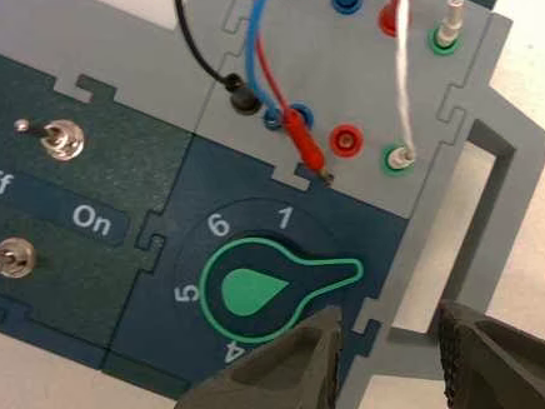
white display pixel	Can't see any white display.
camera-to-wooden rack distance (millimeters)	Not in frame.
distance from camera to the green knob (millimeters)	212
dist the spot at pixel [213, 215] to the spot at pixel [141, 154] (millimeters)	40
